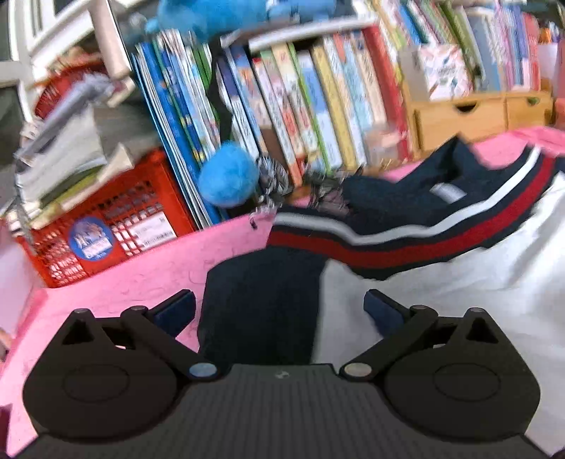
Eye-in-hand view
Prompt: How far from the camera would you say the surface at (220, 226) is?
Response: 13.9 in

Prompt: For my depth test, please say which of the surface at (391, 326) and the surface at (162, 359) is the farther object.
Response: The surface at (391, 326)

Prompt: In three-dimensional space, how far apart are the surface at (245, 158) and the surface at (408, 316)?
Response: 10.1 in

Prompt: How far back from the surface at (408, 316) is the surface at (219, 54) along the optical axis?
Response: 8.2 in

Prompt: How far away from the viewer does the surface at (245, 158) sit?
Response: 11.9 in

